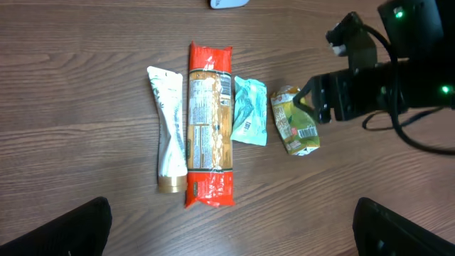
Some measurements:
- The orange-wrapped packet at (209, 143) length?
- around 287 millimetres
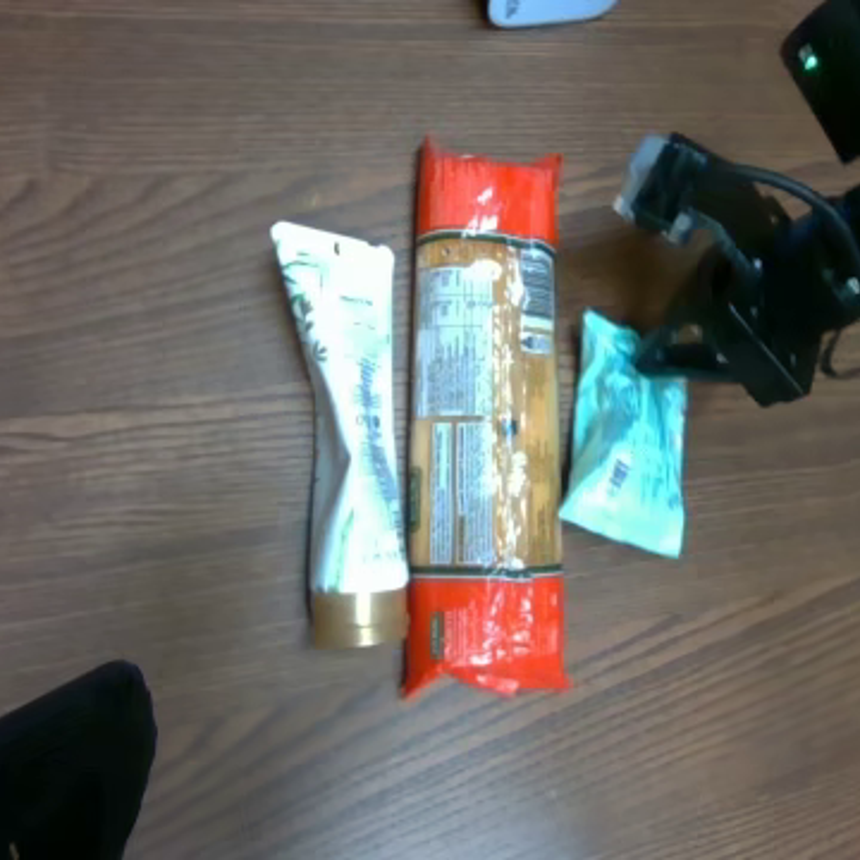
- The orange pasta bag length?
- around 284 millimetres
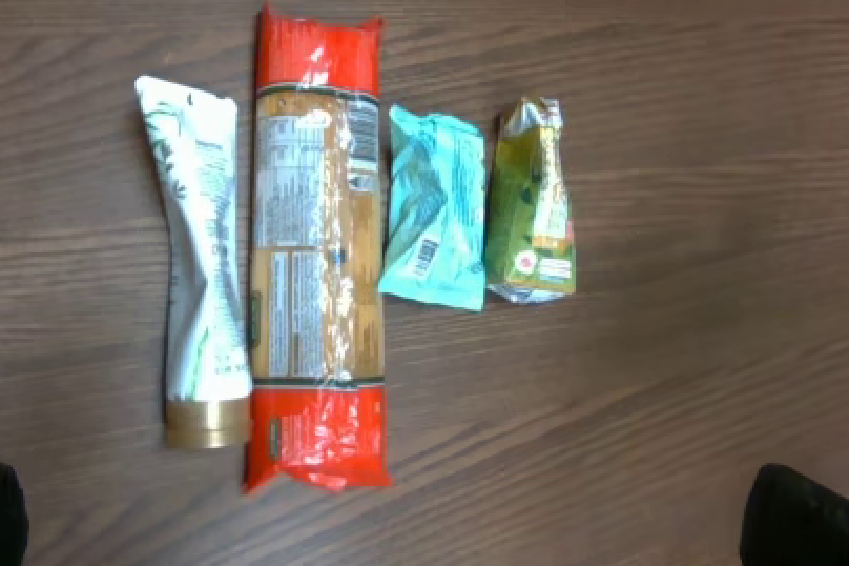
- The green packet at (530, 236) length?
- around 136 millimetres
